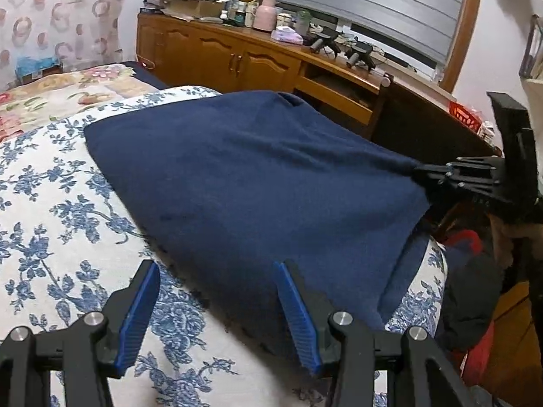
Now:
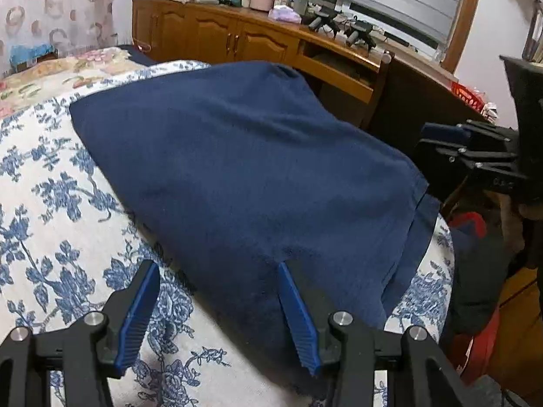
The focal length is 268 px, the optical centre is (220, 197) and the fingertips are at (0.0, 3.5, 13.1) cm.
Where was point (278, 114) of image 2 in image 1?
[283, 140]
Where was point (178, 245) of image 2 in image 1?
[191, 264]
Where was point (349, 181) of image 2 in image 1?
[351, 198]
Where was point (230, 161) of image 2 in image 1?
[240, 184]
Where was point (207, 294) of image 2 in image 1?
[217, 309]
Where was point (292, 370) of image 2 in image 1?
[294, 376]
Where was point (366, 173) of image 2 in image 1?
[366, 190]
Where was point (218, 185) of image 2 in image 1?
[228, 206]
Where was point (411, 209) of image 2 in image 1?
[410, 221]
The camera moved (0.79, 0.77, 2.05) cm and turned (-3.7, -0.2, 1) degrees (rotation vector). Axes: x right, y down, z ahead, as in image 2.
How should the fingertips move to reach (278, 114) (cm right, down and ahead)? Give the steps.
Same point in image 1: (283, 140)
Lens distortion: too large to triangulate
Estimated depth ≈ 25.5 cm
Right of the camera ≈ 5.8 cm
Down from the camera ≈ -8.3 cm
From the fingertips = (right, down, depth) - fingertips = (5.8, -8.3, 25.5) - (0.0, 3.5, 13.1) = (5.8, -11.8, 12.4) cm
Is that point where the fingertips would close? no
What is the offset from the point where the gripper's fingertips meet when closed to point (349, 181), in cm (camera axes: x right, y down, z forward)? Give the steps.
Same point in image 1: (351, 198)
Lens distortion: too large to triangulate
Estimated depth ≈ 21.0 cm
Right of the camera ≈ 11.0 cm
Down from the camera ≈ -1.3 cm
From the fingertips = (right, down, depth) - fingertips = (11.0, -1.3, 21.0) - (0.0, 3.5, 13.1) = (11.0, -4.8, 7.9) cm
Is that point where the fingertips would close? no
